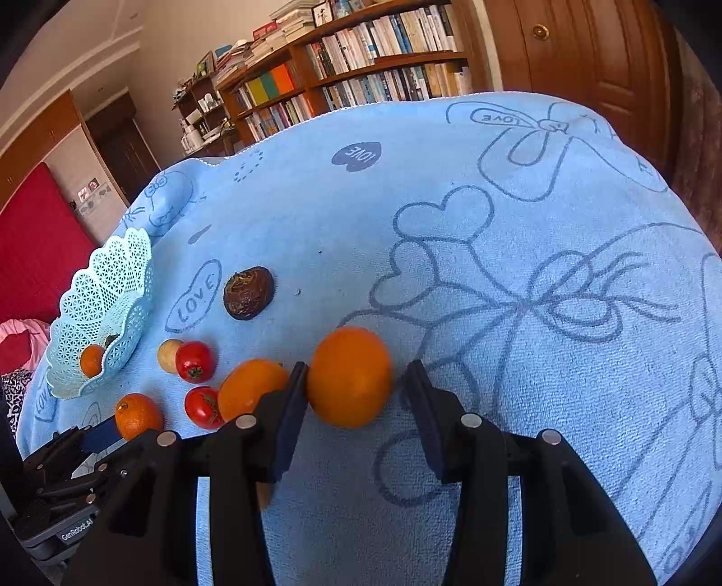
Teleop here, how wide is the larger orange at (349, 381) so I can set the jaws? I need it in centimetres.
3.4 cm

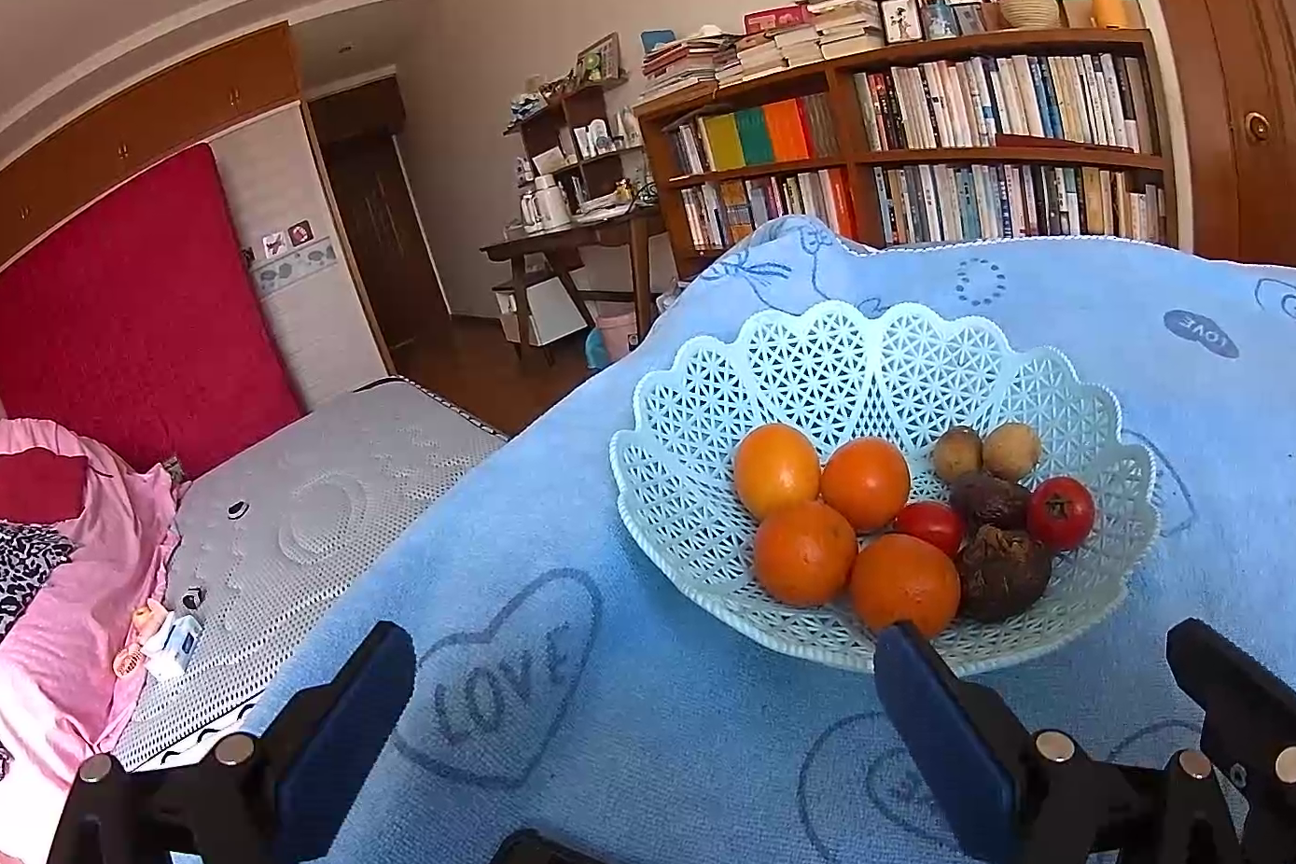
Teleop here, how wide is the bright round orange at (803, 544) so I can set the jaws? I need it in centimetres.
3.6 cm

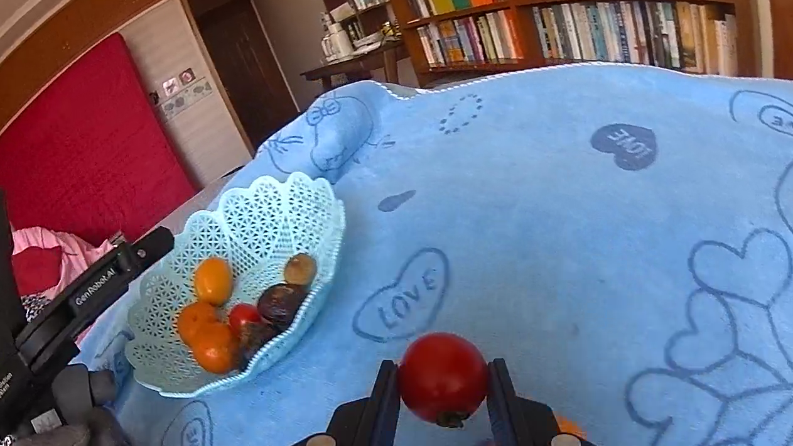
Teleop here, how wide is the red tomato at (441, 375) so I can set the jaws? I need it in centimetres.
2.8 cm

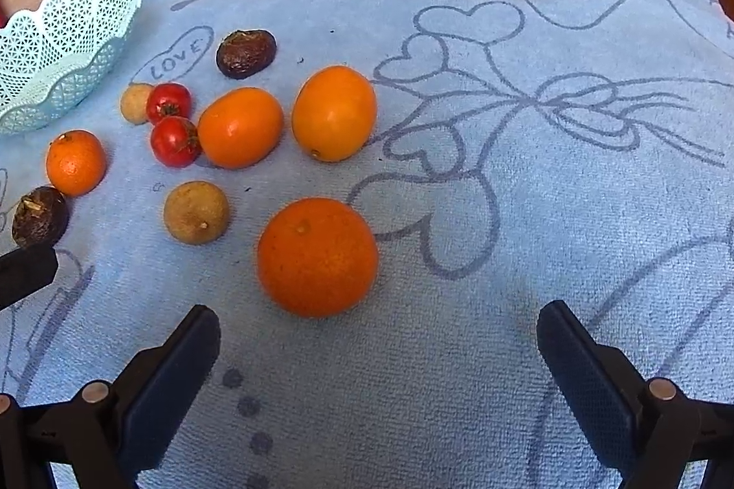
Teleop here, how wide is the large orange at (336, 106) so I can set the jaws? I need it in centimetres.
3.6 cm

